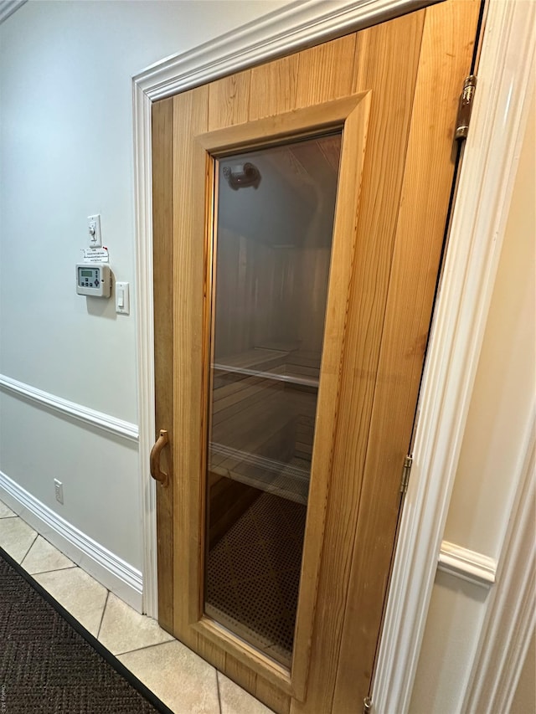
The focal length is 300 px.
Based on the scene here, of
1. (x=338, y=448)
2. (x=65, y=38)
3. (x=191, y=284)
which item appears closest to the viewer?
(x=338, y=448)

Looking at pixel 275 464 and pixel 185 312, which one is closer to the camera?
pixel 185 312

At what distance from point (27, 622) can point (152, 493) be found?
86 cm

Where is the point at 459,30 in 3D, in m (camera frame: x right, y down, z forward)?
(0.38, -0.65, 0.60)

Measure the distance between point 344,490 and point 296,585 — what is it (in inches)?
25.8

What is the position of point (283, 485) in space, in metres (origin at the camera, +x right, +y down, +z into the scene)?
(0.06, 0.53, 1.23)

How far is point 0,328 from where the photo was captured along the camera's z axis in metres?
1.81

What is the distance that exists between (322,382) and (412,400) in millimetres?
223

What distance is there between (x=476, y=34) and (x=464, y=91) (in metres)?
0.10

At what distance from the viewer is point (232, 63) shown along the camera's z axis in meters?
0.83

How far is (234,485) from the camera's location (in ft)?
4.38

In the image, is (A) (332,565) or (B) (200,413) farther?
(B) (200,413)

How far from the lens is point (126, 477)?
4.42 feet

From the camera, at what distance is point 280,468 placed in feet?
4.05

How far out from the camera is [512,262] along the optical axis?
0.62 m

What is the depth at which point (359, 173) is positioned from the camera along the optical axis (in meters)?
0.70

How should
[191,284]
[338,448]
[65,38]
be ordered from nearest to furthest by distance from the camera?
[338,448], [191,284], [65,38]

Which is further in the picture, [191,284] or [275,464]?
[275,464]

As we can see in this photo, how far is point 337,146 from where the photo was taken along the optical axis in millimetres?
759

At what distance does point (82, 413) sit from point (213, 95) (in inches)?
53.4

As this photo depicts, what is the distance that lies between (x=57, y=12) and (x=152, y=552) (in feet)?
7.37

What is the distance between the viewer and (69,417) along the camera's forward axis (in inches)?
59.5

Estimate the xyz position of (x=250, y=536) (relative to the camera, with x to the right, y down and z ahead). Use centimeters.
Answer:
(-8, 86, 144)
